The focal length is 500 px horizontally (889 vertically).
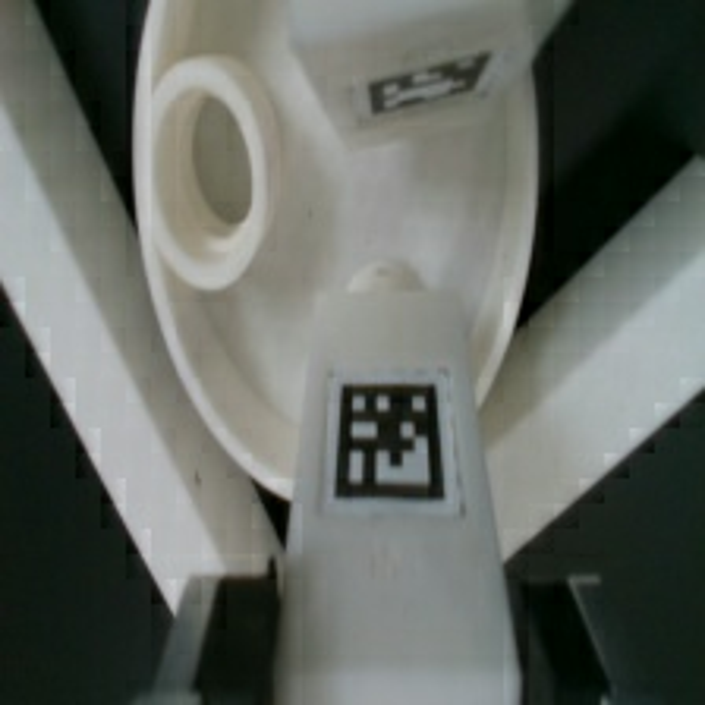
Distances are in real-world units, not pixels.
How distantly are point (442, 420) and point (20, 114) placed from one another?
0.126 metres

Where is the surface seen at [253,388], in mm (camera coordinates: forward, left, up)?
(156, 33, -7)

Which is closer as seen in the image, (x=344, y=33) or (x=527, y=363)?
(x=344, y=33)

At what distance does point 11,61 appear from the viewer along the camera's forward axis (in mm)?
139

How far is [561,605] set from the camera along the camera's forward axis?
73 mm

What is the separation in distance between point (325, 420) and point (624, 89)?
112 mm

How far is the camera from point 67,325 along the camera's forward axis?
137 millimetres

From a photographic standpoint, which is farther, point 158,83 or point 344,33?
point 158,83

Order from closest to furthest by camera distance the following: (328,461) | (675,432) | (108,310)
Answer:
(328,461), (108,310), (675,432)

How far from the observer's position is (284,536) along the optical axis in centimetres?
18.3

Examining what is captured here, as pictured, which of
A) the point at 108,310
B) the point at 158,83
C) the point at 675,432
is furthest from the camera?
the point at 675,432

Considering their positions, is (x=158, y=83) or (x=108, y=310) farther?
(x=108, y=310)

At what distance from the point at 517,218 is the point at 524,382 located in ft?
0.090

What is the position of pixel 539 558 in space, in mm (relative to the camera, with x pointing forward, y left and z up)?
(178, -65, -42)

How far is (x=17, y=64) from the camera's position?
141 mm

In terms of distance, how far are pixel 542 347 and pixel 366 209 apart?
0.184ft

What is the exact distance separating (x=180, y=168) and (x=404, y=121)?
0.066 meters

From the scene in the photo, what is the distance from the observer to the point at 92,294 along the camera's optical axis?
14.0 cm

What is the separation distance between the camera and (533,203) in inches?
4.86

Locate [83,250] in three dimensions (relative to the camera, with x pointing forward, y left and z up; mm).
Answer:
(142, 78, 15)

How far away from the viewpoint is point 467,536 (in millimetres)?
74

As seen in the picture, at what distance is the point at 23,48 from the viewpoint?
0.475 ft

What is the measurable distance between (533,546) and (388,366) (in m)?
0.108
